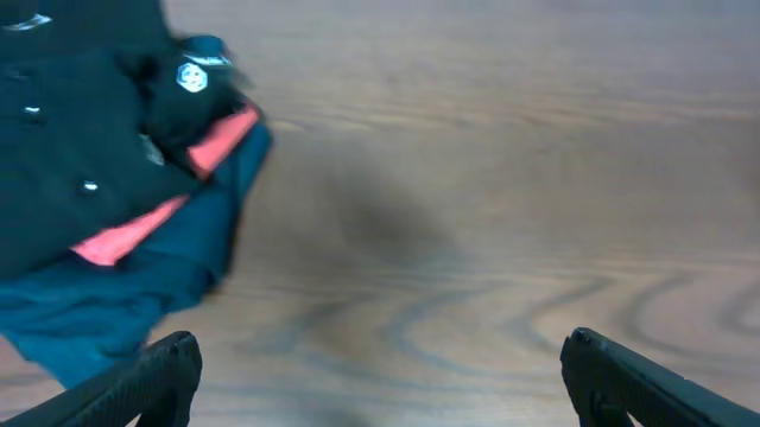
Question: Move the end effector until it points at the white logo at x=191, y=75 — how far in each direction, sideways and vertical? Report lengths in inches.
Answer: Left by 6 inches; up by 2 inches.

Question: How far would my fingertips travel in a straight line to get to the fabric at x=103, y=248? Report lengths in inches.
Answer: 10 inches.

Question: How far in the gripper's pointing direction does the white logo at x=191, y=75 lie beyond the fingertips? Report lengths in inches.
Answer: 9 inches.

